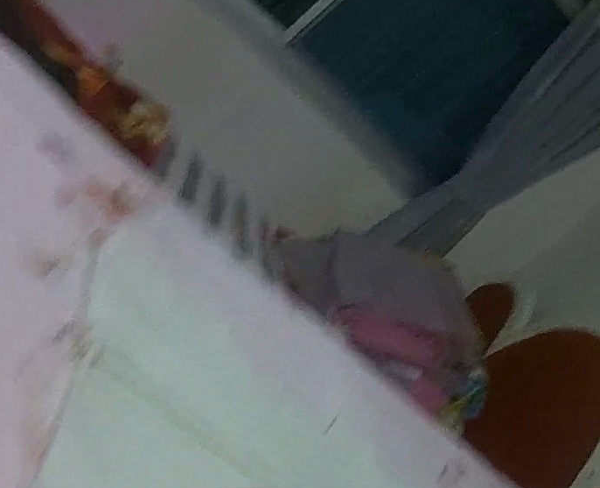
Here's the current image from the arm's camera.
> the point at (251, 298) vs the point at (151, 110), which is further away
The point at (151, 110).
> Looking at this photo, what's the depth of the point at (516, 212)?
2.46 meters.
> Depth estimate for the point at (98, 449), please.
0.33 meters.
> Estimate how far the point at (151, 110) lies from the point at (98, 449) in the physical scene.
1.43 meters.
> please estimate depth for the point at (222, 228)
1.86 meters.
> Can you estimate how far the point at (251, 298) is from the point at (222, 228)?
1.18 meters.
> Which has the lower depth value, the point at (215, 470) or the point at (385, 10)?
The point at (215, 470).
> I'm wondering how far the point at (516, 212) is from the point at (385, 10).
0.92 meters.
